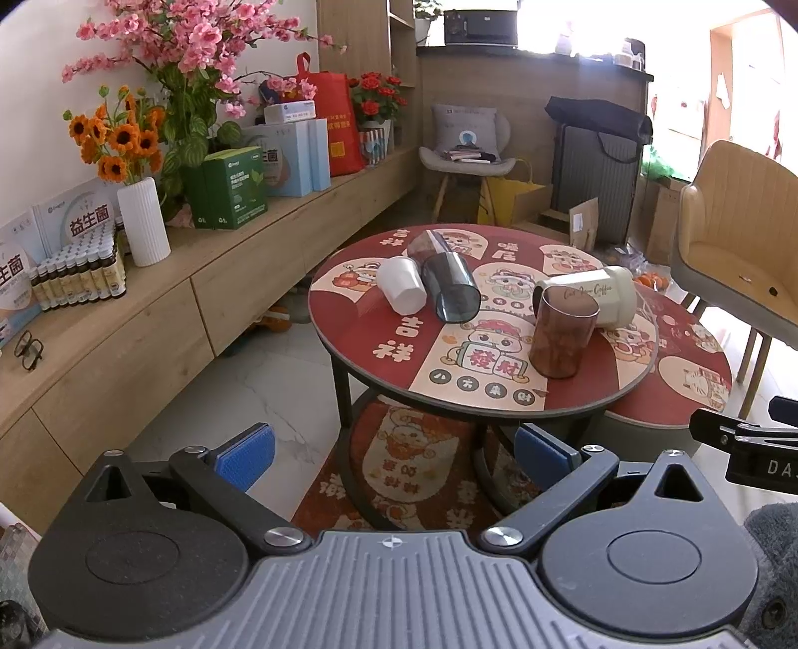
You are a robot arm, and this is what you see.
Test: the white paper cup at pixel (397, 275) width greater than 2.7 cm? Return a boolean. true
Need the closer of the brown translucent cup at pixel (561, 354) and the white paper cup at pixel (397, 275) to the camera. brown translucent cup
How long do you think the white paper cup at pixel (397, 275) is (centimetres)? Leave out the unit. 8.4
